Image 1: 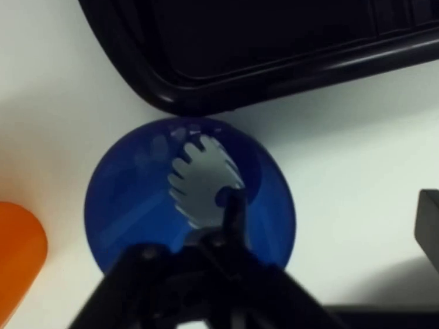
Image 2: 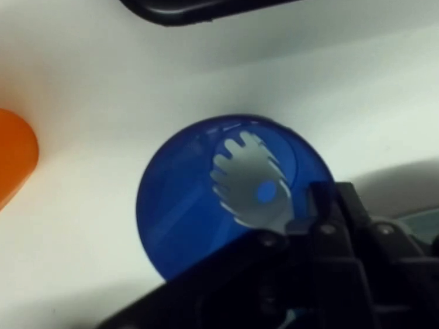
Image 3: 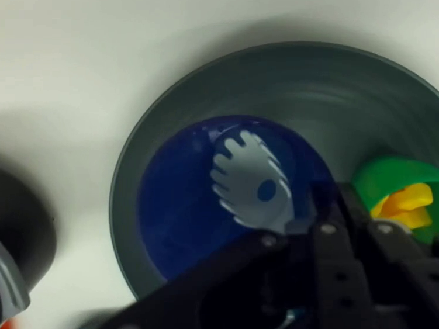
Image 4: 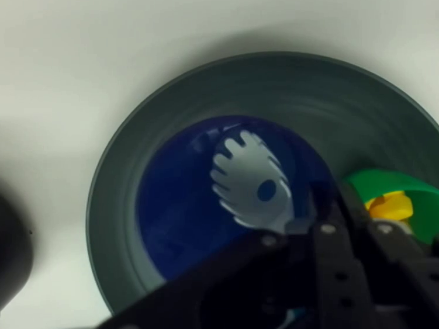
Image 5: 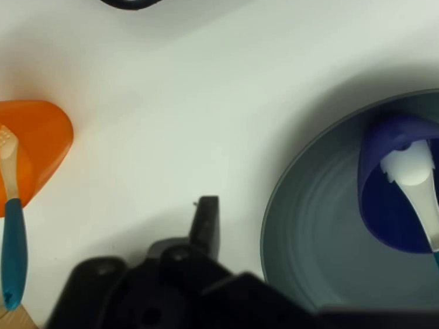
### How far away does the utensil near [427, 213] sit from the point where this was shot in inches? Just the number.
9.9

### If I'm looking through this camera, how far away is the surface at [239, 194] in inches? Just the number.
14.1

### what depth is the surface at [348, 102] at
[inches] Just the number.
12.3

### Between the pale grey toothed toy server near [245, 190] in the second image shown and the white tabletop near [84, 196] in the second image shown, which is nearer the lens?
pale grey toothed toy server

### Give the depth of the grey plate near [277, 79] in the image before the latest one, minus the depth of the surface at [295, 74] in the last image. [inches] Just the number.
-1.8

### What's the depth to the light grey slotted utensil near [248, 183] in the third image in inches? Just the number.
6.9

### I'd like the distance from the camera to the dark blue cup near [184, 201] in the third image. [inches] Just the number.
7.1

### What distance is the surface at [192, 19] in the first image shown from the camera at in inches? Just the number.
8.5

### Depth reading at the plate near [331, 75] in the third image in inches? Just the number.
10.5

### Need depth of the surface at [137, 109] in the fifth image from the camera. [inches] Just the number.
13.5

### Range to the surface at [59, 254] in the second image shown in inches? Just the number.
11.6

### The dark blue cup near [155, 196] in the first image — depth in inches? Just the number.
8.1

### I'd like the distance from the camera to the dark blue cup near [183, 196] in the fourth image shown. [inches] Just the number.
7.7

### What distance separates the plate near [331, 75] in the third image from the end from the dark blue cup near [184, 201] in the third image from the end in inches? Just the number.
5.5

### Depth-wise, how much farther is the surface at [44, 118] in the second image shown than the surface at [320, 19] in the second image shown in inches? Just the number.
1.5

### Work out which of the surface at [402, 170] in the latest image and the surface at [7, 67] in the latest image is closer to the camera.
surface at [402, 170] in the latest image

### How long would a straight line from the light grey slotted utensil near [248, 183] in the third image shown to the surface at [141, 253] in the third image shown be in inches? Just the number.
6.7

